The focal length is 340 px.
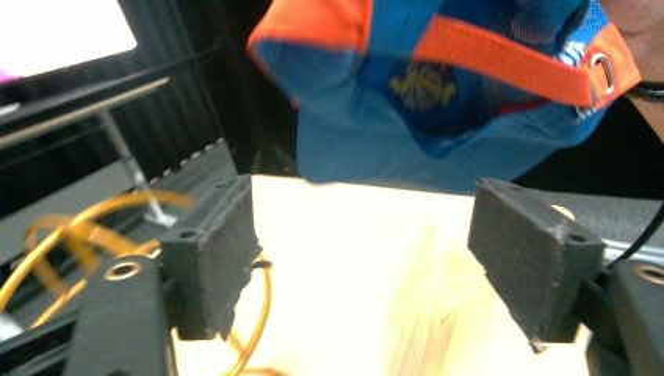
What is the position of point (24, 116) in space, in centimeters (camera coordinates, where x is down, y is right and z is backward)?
(-20.2, -87.0, -95.6)

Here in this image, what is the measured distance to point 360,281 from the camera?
42.8 centimetres

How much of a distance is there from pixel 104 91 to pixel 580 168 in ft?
5.101

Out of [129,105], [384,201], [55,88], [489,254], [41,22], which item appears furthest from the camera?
[129,105]

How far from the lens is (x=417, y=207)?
535 mm

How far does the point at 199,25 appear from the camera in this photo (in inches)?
50.45

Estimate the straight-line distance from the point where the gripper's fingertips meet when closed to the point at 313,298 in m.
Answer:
0.335

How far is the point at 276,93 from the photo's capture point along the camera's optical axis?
4.987 ft

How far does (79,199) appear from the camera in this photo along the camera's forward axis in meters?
1.523

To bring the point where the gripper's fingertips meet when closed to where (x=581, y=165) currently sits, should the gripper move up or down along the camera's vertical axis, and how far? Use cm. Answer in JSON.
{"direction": "up", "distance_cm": 7.6}

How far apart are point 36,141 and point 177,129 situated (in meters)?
0.804

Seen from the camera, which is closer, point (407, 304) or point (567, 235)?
point (567, 235)

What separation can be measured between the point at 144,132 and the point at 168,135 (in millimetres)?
159

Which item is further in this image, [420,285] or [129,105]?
[129,105]

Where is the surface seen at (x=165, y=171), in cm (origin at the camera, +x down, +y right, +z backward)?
(-10.8, -111.1, -227.2)

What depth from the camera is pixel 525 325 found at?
0.264ft

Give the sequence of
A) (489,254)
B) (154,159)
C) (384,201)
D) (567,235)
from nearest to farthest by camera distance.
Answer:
(567,235) → (489,254) → (384,201) → (154,159)

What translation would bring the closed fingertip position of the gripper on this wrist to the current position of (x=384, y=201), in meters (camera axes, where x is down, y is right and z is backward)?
(0.016, 0.079, -0.454)

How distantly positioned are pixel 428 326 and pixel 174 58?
231.2 centimetres

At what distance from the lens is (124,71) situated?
192.6cm

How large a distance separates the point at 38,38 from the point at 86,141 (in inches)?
22.56

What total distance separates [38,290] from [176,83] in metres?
1.400

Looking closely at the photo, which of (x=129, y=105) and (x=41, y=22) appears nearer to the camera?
(x=41, y=22)

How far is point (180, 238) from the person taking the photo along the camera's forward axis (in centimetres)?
7.1

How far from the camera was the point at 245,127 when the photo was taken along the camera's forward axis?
1.568 metres

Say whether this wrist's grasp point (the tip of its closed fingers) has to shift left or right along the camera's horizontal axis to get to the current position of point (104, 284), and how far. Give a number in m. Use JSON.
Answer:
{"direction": "left", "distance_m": 0.053}

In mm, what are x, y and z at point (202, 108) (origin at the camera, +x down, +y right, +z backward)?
(-567, -919, -2434)
